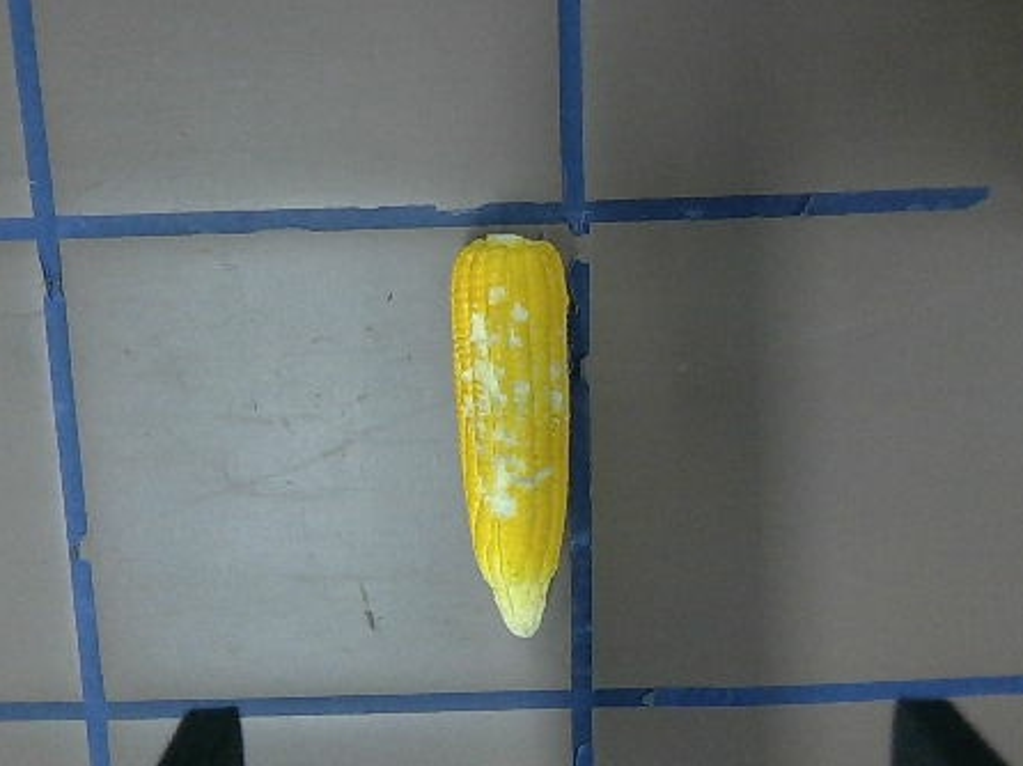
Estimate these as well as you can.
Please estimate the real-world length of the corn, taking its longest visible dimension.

~6.6 inches.

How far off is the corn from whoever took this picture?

~17.0 inches.

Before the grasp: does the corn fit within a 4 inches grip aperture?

Yes.

